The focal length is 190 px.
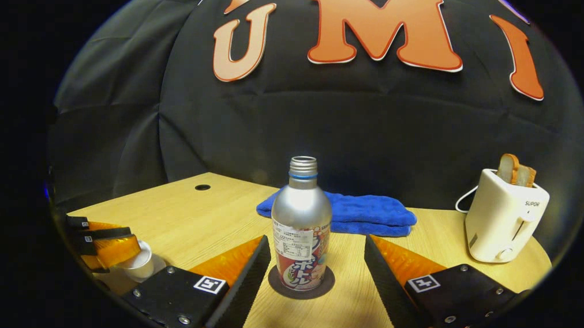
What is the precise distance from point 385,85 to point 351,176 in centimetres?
25.1

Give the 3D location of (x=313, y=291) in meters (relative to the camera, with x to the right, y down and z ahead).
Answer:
(0.020, 0.185, 0.181)

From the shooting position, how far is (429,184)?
13.59 inches

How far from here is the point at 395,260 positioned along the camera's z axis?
9.1 centimetres

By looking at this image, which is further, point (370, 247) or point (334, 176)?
point (334, 176)

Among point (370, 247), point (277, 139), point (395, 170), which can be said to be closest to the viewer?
point (370, 247)

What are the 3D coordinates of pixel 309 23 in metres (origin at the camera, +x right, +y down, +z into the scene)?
(0.025, -0.382, 0.321)

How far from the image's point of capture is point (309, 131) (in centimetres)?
43.3

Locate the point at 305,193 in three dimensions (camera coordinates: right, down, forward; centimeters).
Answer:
(1.1, 2.8, 15.4)

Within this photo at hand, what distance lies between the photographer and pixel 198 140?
60.3 cm

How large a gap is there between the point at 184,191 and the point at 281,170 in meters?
0.309

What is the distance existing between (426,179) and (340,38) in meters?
0.414

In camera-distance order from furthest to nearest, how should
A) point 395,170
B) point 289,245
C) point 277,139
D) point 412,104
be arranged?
point 277,139
point 395,170
point 412,104
point 289,245

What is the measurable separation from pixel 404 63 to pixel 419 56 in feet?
0.128

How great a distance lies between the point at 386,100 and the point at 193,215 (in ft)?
1.650

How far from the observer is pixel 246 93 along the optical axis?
18.55 inches

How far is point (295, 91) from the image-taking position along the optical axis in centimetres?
40.9

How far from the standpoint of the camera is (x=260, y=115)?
47.8 centimetres

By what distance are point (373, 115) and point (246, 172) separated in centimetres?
41.5

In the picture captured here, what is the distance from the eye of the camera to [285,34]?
35.9cm

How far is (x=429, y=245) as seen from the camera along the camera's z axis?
0.235 metres

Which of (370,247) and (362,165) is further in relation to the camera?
(362,165)
